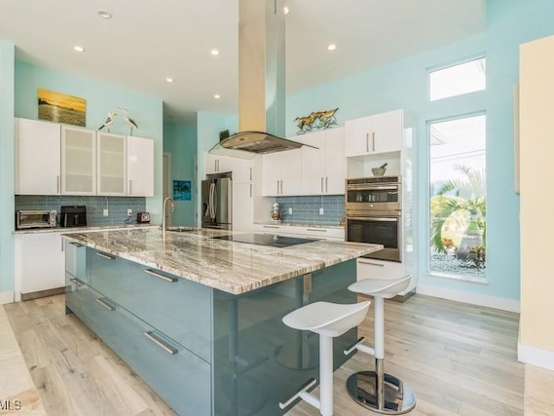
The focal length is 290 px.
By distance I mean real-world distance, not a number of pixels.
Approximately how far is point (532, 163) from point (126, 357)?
3218mm

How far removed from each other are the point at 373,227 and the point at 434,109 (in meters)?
1.70

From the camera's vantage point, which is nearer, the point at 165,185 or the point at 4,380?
the point at 4,380

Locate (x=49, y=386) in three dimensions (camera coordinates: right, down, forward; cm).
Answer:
(-146, 114, 179)

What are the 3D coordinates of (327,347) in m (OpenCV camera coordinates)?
(0.22, 0.61, 1.28)

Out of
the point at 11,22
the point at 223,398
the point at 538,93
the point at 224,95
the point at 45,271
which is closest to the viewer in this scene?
the point at 223,398

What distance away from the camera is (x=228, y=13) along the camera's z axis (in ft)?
9.47

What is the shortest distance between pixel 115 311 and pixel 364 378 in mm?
1798

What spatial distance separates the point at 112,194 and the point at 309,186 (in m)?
3.07

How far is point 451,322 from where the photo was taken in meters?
2.93

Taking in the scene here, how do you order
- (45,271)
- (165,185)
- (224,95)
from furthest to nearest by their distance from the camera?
(165,185)
(224,95)
(45,271)

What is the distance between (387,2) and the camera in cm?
282

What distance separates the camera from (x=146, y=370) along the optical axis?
1.71 meters

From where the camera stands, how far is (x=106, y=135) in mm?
4296

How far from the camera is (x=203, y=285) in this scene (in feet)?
4.23

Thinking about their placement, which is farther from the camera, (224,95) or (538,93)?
(224,95)

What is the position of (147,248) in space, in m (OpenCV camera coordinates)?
(-0.85, 0.27, 1.86)

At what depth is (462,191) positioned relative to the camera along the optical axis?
12.0ft

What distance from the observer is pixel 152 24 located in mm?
3035

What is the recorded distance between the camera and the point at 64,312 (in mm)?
3054

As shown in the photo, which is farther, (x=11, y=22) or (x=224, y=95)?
(x=224, y=95)

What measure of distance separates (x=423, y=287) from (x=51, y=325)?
4.23 m

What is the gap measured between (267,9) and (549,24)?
2916 mm
